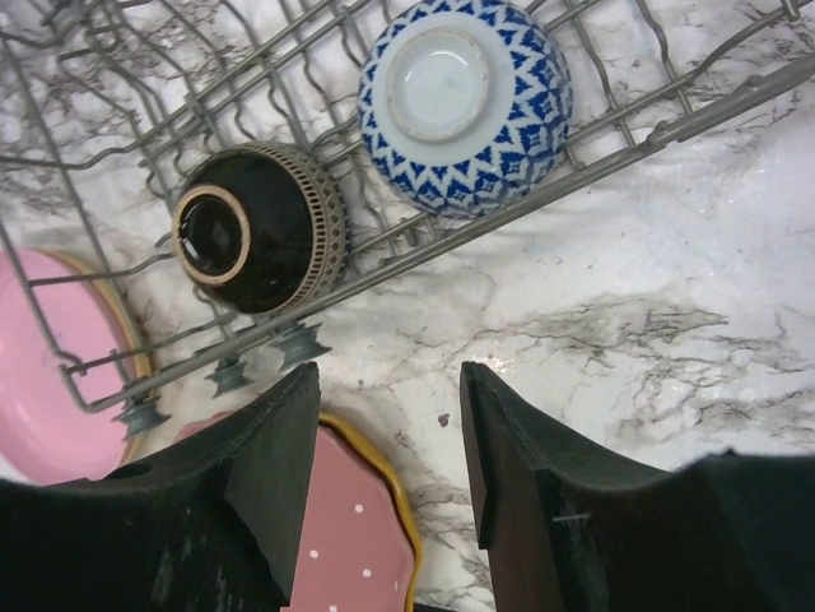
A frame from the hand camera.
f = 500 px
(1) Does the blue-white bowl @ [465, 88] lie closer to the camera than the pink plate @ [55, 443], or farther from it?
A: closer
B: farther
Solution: A
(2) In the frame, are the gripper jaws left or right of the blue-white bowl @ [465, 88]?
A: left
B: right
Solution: A
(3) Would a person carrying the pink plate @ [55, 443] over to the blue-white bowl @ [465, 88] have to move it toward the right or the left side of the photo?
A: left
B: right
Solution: B
